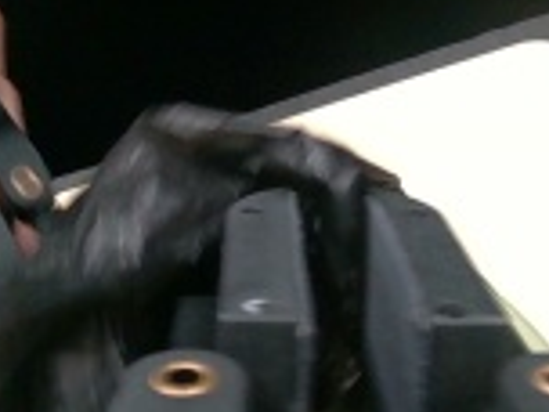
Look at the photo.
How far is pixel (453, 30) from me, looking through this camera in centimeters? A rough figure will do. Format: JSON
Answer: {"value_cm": 152}
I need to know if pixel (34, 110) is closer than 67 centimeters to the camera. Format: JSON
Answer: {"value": false}
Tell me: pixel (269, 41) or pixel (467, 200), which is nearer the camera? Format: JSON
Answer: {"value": "pixel (467, 200)"}
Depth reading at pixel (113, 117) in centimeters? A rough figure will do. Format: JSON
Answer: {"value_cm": 137}
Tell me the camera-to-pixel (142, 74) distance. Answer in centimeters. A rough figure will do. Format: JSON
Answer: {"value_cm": 134}
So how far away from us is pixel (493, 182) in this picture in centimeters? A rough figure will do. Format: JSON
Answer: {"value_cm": 53}
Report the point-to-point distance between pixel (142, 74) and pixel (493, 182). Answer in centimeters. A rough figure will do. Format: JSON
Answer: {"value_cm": 92}
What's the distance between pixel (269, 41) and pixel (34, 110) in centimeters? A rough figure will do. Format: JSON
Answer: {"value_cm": 43}
